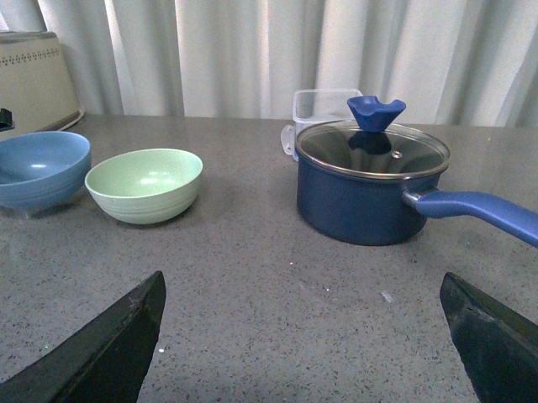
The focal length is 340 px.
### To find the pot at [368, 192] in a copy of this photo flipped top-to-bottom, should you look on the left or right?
Right.

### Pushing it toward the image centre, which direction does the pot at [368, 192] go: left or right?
Left.

